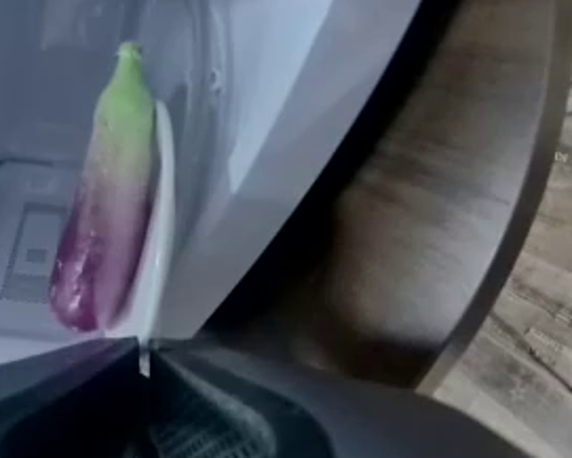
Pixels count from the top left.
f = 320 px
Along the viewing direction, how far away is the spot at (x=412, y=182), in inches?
4.6 in.
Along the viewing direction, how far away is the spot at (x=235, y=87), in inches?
4.6 in.
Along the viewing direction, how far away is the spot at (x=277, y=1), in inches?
3.6 in.
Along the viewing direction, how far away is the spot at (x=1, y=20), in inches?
6.8 in.
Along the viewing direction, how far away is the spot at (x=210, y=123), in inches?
5.2 in.
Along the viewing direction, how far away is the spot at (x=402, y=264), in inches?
4.7 in.
